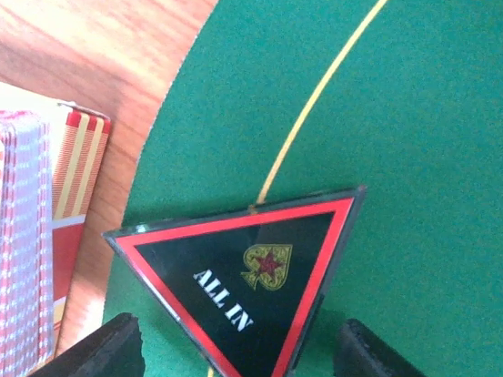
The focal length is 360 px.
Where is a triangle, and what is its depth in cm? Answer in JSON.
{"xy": [240, 278], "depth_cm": 8.8}
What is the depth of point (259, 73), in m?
0.09
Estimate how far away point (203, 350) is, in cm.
9.2
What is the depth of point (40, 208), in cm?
8.3
